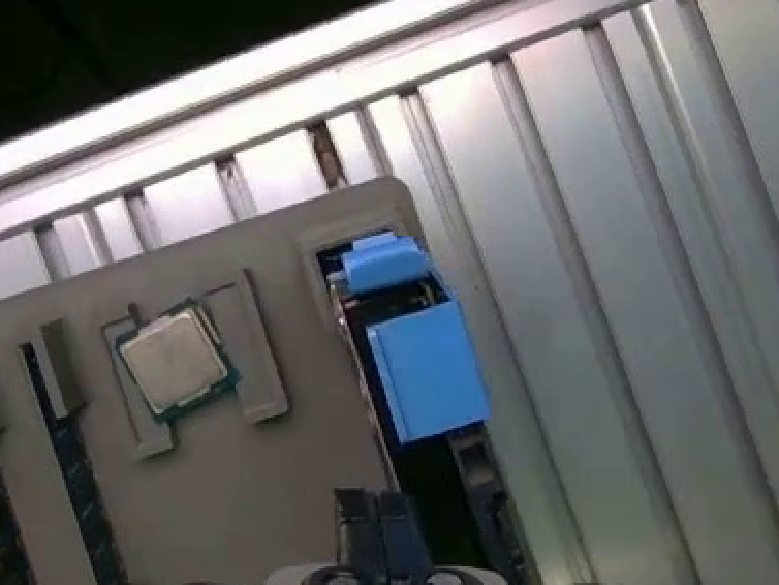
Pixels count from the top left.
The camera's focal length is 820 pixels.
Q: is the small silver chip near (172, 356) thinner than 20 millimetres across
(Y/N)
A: N
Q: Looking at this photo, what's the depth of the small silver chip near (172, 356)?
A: 0.312 metres
